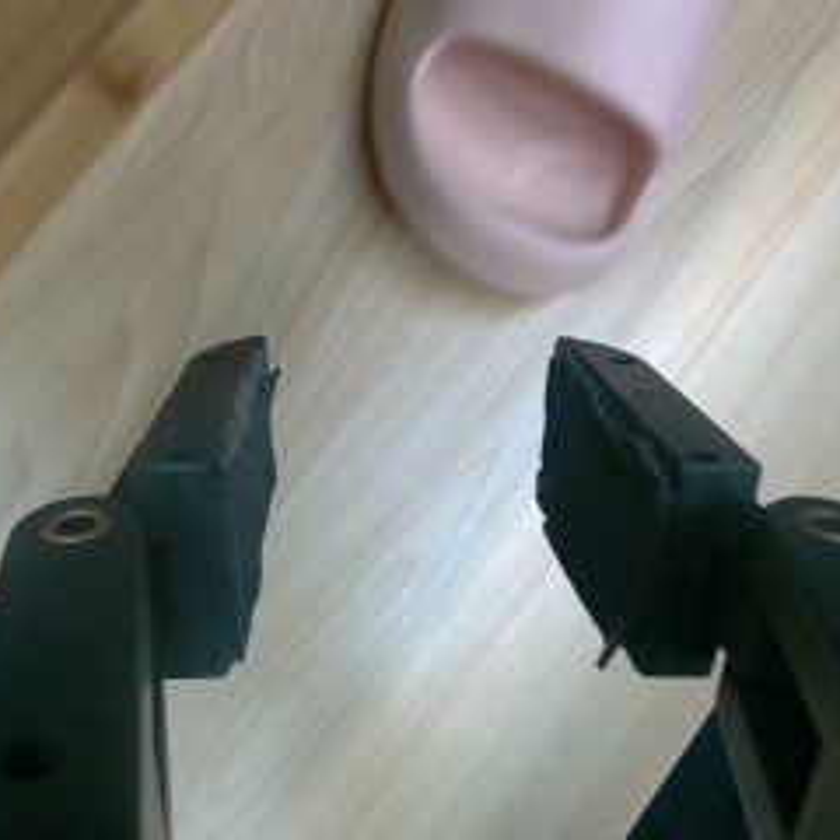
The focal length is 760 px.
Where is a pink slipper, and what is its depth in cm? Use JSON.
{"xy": [533, 92], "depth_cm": 24.5}
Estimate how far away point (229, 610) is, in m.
0.086
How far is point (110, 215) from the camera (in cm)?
26.2
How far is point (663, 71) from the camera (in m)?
0.227
